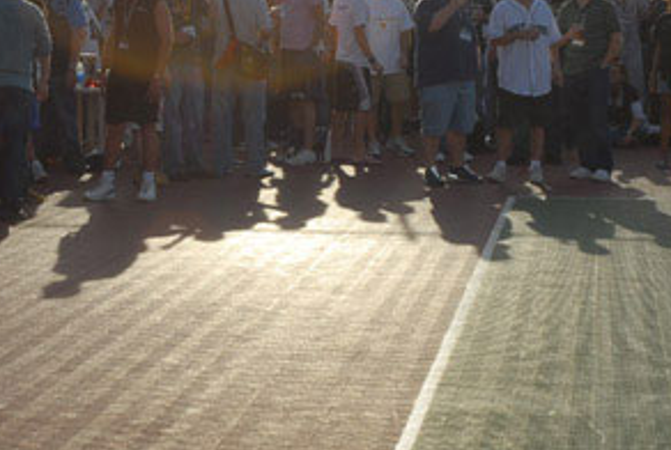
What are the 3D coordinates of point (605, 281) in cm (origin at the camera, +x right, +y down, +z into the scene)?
(155, 32, 1073)

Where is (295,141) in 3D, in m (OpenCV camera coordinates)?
(-0.39, -0.82, 17.90)

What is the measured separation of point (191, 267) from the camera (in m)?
11.1

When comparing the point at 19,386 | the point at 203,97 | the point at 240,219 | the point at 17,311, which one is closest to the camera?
the point at 19,386

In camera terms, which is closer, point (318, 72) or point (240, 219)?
point (240, 219)

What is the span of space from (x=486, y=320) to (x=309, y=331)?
96cm

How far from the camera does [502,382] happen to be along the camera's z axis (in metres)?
7.94

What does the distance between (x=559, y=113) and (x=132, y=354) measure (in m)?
9.82

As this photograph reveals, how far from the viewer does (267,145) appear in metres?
20.0

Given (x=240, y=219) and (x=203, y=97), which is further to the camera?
(x=203, y=97)

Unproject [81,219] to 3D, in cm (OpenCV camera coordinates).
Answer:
(-185, -4, 1326)

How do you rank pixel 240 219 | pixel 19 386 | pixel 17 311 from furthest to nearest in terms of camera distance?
pixel 240 219
pixel 17 311
pixel 19 386

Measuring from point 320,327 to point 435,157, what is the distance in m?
6.60

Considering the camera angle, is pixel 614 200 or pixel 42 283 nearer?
pixel 42 283

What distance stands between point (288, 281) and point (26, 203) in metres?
3.92

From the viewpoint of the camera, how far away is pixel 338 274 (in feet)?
35.7

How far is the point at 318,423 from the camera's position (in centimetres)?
717

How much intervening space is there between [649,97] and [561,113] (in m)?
3.07

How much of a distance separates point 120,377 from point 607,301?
10.5 ft

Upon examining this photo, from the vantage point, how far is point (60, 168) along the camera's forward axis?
16909 millimetres

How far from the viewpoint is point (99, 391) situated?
25.1 feet

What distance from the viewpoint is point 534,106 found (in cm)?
1542

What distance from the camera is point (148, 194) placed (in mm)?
14380
